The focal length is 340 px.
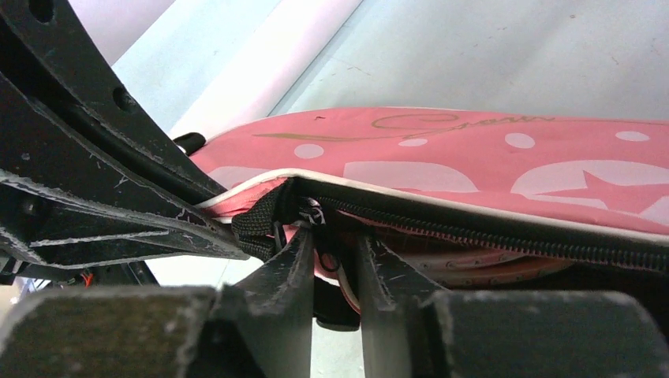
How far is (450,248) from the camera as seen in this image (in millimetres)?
149

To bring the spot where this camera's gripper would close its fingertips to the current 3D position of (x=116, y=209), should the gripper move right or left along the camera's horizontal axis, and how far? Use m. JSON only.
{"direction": "left", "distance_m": 0.071}

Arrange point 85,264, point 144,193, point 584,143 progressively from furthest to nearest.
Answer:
point 584,143 > point 85,264 > point 144,193

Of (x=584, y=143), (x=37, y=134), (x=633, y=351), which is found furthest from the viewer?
(x=584, y=143)

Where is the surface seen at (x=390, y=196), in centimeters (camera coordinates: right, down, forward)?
(1.8, 0.2, 11.6)

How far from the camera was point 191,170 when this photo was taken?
0.134 meters

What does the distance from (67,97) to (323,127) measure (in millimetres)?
200

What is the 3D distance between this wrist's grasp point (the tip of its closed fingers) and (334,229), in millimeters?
17

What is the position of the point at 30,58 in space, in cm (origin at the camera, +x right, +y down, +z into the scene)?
(-8.0, -3.4, 8.7)

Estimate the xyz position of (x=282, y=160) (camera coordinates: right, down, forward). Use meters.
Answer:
(-0.037, -0.020, 0.230)

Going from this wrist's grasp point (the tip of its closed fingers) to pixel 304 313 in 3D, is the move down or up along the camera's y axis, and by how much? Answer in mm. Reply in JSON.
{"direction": "down", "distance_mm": 19}

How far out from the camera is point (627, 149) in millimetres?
228

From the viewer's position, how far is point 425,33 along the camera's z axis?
0.358 metres

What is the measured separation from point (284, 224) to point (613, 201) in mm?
188

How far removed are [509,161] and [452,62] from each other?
0.158m

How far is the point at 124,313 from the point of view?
0.110ft

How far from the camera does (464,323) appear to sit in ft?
0.111

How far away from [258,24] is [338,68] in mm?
157

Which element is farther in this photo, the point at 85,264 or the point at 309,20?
the point at 309,20

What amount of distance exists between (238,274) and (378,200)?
0.246 meters

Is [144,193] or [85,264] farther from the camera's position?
[85,264]

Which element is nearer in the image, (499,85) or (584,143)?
(584,143)

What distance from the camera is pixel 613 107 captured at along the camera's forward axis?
0.269m

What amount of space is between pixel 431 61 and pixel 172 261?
1.107 ft

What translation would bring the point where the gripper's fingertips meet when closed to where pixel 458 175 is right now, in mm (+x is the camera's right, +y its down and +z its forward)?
(75, -27, 58)

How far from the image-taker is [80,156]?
9.8 centimetres

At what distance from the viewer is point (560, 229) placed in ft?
0.350
